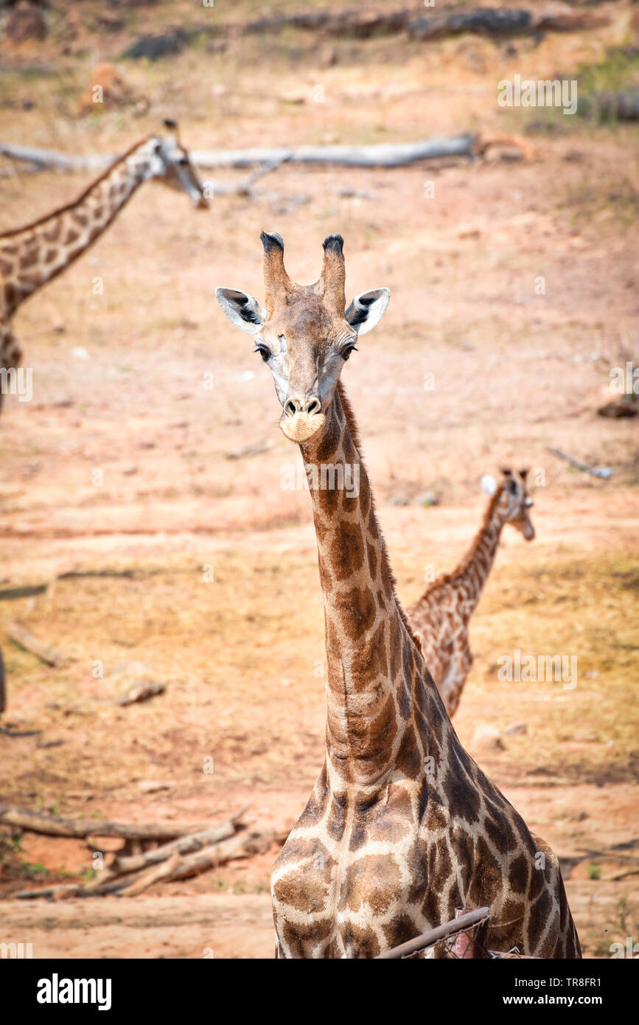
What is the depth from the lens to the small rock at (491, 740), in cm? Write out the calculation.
Edges: (472, 743), (504, 743)
Real span across the view ≈ 25.8 cm
Span in pixels = 504 − 472 = 32 px
Focal length ≈ 2220 px
Distance from the camera = focal length × real span ÷ span in pixels = 2220 × 25.8 ÷ 32 = 1789.9 cm
